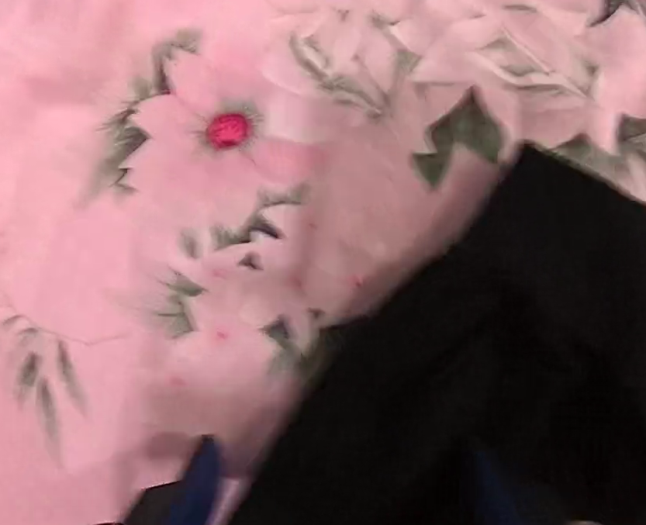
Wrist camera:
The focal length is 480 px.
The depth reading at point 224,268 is 5.5 inches.
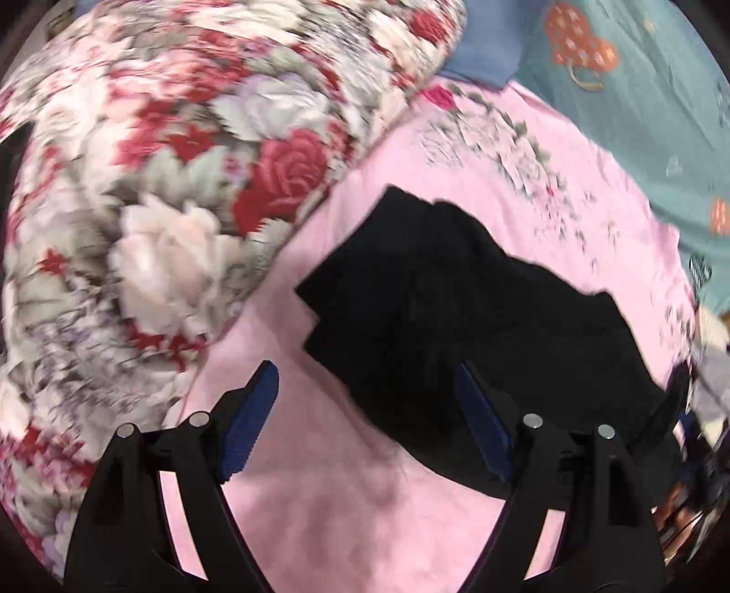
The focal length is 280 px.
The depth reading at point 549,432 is 2.4 inches.
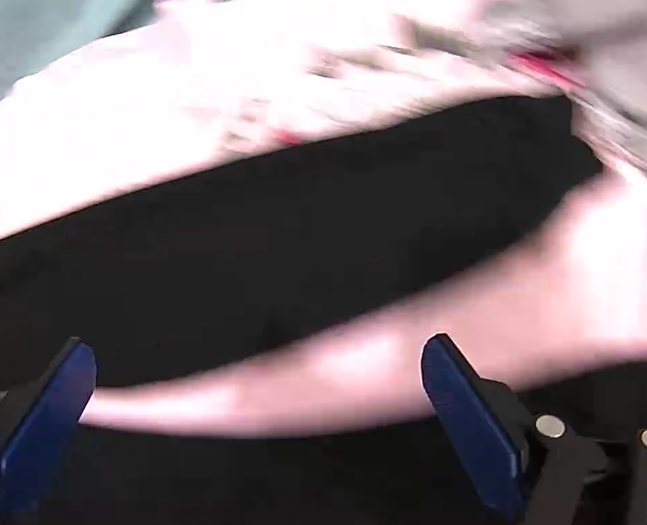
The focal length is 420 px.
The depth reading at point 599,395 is 6.5 inches.
